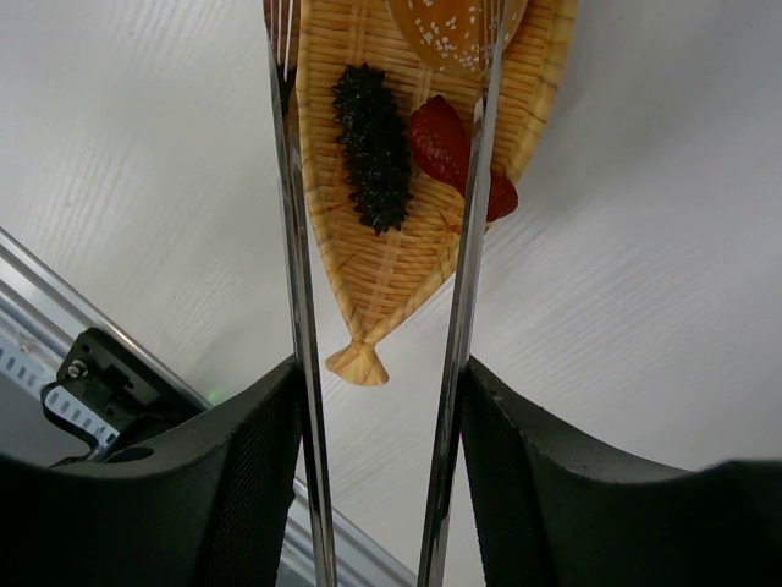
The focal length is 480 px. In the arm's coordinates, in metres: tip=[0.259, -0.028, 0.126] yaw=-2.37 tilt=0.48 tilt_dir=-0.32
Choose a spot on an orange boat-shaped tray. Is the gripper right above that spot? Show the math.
Orange boat-shaped tray: pixel (367, 275)
Going straight down, the gripper lands at: (422, 266)
Error right in the picture ≈ -0.027 m
Error up in the picture ≈ -0.007 m
Picture right, in the arm's axes = (cos(yaw), sin(yaw)) = (cos(-2.37), sin(-2.37)) = (-0.717, -0.697)
Picture up, in the arm's axes = (-sin(yaw), cos(yaw)) = (0.697, -0.717)
Move = error right × picture right + error up × picture up = -0.027 × (-0.717, -0.697) + (-0.007) × (0.697, -0.717) = (0.014, 0.024) m
Goal = tip + move = (0.259, -0.028) + (0.014, 0.024) = (0.273, -0.004) m
Length of the move = √(0.014² + 0.024²) = 0.028 m
Lined up (within 0.02 m)? 0.028 ≥ 0.02, so no
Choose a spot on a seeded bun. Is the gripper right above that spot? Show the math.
Seeded bun: pixel (458, 31)
Going straight down, the gripper lands at: (422, 266)
Error right in the picture ≈ 0.011 m
Error up in the picture ≈ 0.096 m
Picture right, in the arm's axes = (cos(yaw), sin(yaw)) = (cos(-2.37), sin(-2.37)) = (-0.717, -0.697)
Picture up, in the arm's axes = (-sin(yaw), cos(yaw)) = (0.697, -0.717)
Move = error right × picture right + error up × picture up = 0.011 × (-0.717, -0.697) + 0.096 × (0.697, -0.717) = (0.059, -0.076) m
Goal = tip + move = (0.259, -0.028) + (0.059, -0.076) = (0.318, -0.104) m
Length of the move = √(0.059² + (-0.076)²) = 0.096 m
Lined up (within 0.02 m)? 0.096 ≥ 0.02, so no
